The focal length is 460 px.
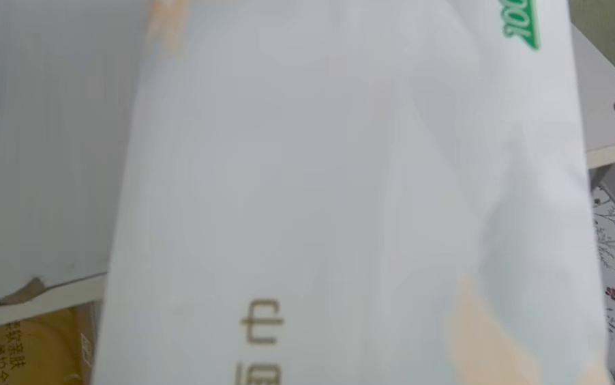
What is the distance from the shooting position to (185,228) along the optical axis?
7.2 cm

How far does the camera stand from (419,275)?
6.7 cm

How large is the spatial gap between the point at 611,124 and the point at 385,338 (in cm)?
21.6

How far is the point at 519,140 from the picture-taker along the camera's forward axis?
7.3 cm

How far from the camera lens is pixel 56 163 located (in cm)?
20.0

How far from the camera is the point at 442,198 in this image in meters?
0.071

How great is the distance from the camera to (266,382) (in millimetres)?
62

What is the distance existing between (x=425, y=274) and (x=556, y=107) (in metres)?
0.036

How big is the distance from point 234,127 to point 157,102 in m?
0.014

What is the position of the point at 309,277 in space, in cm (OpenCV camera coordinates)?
(0.1, 1.2, 6.8)

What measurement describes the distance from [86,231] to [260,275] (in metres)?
0.134

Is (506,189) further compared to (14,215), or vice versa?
(14,215)

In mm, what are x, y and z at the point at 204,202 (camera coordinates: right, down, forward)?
(-16, 2, 73)

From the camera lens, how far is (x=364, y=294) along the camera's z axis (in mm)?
66

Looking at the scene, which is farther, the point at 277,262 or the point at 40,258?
the point at 40,258

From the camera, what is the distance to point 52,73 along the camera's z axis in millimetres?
235

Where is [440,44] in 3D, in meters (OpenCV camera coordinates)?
(0.024, -0.025, 0.080)

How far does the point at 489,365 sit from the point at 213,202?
0.046 metres

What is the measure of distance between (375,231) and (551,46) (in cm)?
4.6

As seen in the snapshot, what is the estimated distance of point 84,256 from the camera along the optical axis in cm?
17.4

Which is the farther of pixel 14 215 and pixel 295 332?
pixel 14 215
